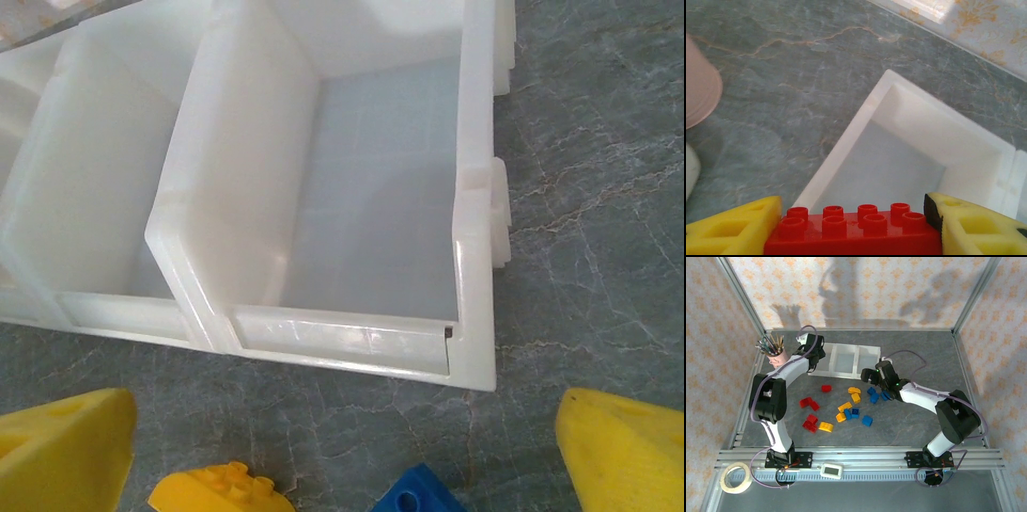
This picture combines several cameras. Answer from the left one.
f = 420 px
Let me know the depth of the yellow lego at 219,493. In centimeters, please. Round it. Looks like 17 cm.
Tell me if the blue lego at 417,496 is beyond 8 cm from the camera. Yes
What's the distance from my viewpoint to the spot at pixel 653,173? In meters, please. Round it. Maybe 0.17 m.
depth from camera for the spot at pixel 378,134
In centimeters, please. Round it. Roughly 23 cm.
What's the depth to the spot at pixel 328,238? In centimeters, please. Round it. The spot at pixel 328,238 sits about 22 cm away.
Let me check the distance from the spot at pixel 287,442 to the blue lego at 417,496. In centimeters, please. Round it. 7 cm or so.
